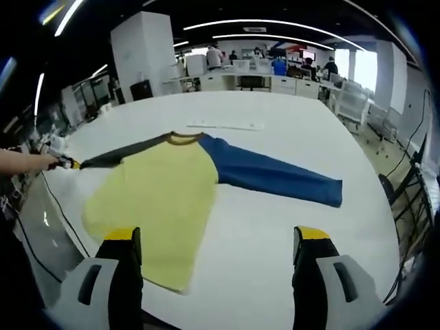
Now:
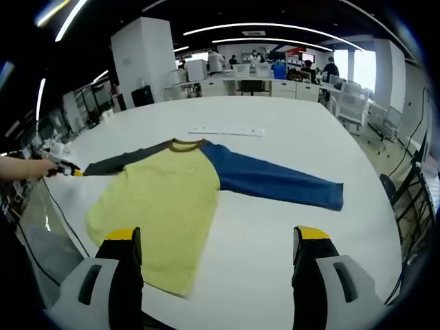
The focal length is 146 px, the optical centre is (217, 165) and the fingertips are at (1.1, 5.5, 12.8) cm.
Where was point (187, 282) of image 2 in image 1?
[185, 277]
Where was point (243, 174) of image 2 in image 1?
[241, 168]
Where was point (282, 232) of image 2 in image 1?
[280, 227]
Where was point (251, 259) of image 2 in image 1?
[250, 254]
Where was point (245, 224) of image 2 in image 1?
[244, 218]
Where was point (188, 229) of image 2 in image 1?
[186, 224]
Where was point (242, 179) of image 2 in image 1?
[241, 172]
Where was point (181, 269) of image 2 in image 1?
[179, 264]
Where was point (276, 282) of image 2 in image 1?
[274, 278]
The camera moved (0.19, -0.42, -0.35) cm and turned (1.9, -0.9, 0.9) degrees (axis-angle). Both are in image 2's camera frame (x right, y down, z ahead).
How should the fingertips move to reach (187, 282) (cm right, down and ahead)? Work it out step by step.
In image 1: (185, 277)
Lens distortion: too large to triangulate
Depth ~ 17.2 cm
Right of the camera ~ -4.6 cm
Down from the camera ~ 18.5 cm
Offset = (right, down, depth) - fingertips = (-4.6, 18.5, 17.2) - (1.1, 5.5, 12.8) = (-5.7, 13.0, 4.4) cm
If I closed now, would that point be between the fingertips? no
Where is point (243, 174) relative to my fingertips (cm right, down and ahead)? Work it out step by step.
In image 1: (241, 168)
Lens distortion: small
With the camera's turn undone = (241, 168) rotated by (-1.9, 0.9, -0.9) degrees = (243, 172)
Parallax in y = 172 - 174 = -2 px, too small to triangulate
Depth ~ 34.5 cm
Right of the camera = (x - centre x) * depth / focal length = (243 - 217) * 34.5 / 146 = 6.1 cm
Down from the camera = (y - centre y) * depth / focal length = (174 - 165) * 34.5 / 146 = 2.1 cm
Offset = (right, down, depth) - fingertips = (6.1, 2.1, 34.5) - (1.1, 5.5, 12.8) = (5.0, -3.4, 21.7) cm
If I closed now, would that point be between the fingertips? no
